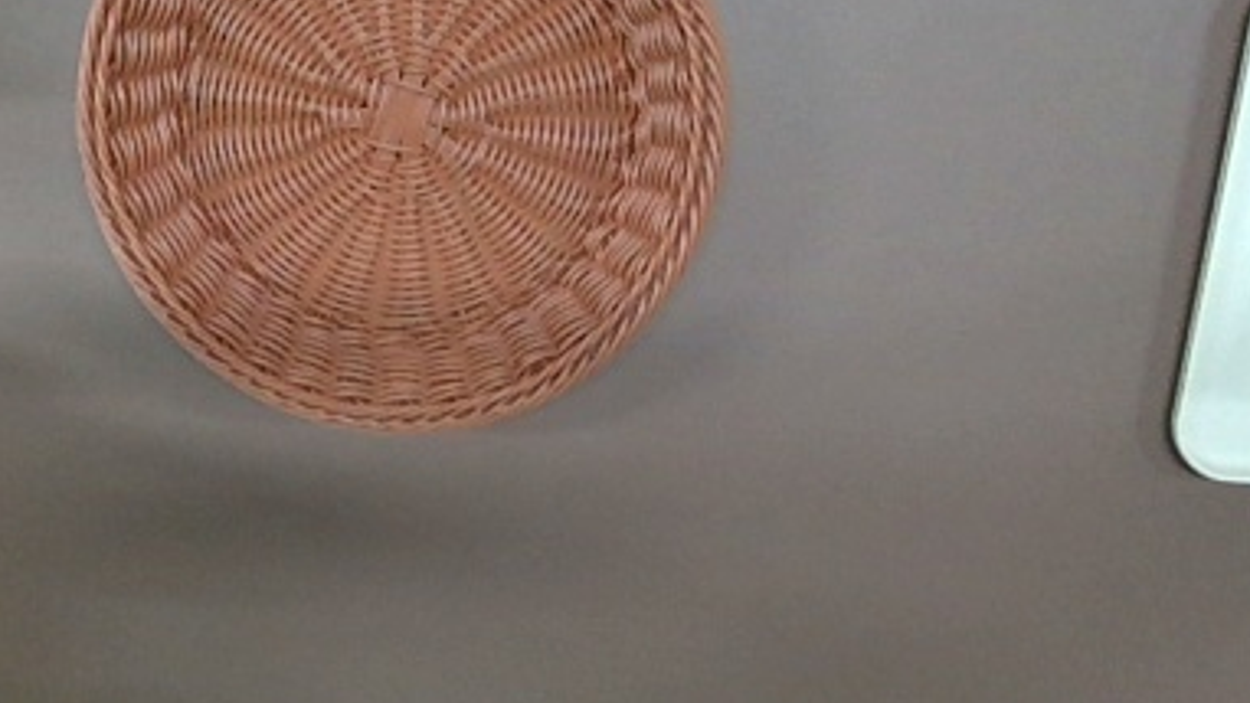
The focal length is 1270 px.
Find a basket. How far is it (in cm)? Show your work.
Pixel: (400, 70)
Endpoints: (80, 102), (724, 102)
Size in the image = 724 − 80 = 644 px
Real size ≈ 29.1 cm
Distance = focal length × real size / size in the image = 1270 × 29.1 / 644 = 57.4 cm
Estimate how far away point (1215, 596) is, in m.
0.686
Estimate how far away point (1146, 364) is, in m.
0.654
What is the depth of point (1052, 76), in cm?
61.9
